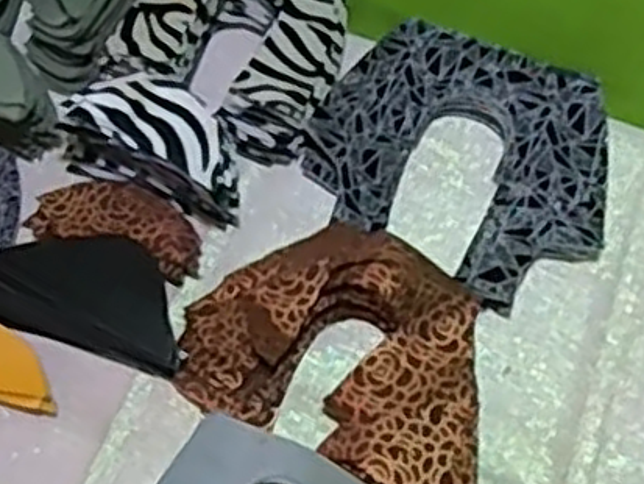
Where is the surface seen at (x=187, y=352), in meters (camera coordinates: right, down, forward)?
(-0.084, 0.067, 0.626)

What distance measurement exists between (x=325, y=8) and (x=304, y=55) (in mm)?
47

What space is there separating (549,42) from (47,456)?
0.439 meters

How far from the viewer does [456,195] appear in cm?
71.4

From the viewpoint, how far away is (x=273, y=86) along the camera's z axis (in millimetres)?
691

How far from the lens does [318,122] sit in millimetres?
691

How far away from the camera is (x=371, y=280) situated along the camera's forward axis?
2.061ft

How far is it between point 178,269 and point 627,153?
32.7 cm

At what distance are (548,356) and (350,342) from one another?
0.124 metres

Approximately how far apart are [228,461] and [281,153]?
0.226 meters

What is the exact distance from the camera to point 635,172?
0.721 meters

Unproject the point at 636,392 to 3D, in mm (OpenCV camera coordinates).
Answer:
(193, 91, 653)

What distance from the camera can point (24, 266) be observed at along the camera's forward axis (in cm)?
63.7

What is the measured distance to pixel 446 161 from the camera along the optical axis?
0.730 meters

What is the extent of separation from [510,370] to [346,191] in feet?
0.503

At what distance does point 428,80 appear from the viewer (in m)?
0.719

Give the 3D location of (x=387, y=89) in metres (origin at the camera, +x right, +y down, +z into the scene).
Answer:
(0.046, -0.109, 0.715)

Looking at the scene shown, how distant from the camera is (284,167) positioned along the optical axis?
28.10 inches
